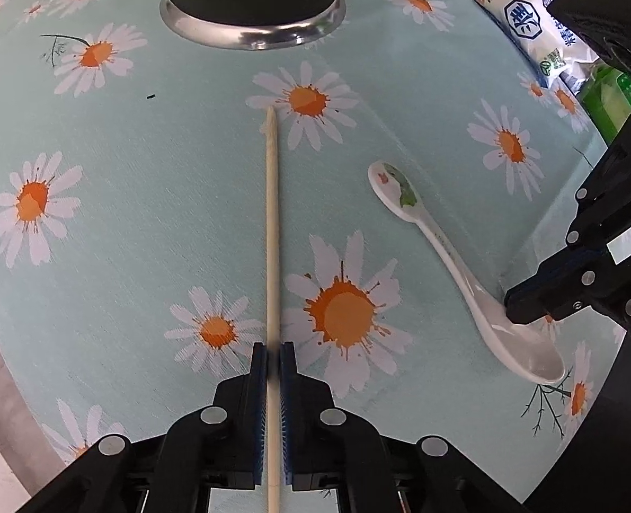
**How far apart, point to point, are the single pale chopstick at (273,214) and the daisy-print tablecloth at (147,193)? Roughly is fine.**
57 millimeters

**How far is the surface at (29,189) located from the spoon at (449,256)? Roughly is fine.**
212 millimeters

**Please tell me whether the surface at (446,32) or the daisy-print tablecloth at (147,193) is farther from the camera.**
the surface at (446,32)

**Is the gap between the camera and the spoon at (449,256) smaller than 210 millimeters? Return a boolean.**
true

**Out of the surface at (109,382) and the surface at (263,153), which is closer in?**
the surface at (109,382)

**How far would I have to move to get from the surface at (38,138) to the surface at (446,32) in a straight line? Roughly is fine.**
277 millimeters

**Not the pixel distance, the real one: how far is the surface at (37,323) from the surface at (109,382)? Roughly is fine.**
47 millimeters

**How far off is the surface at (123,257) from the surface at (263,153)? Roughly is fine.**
77 millimeters

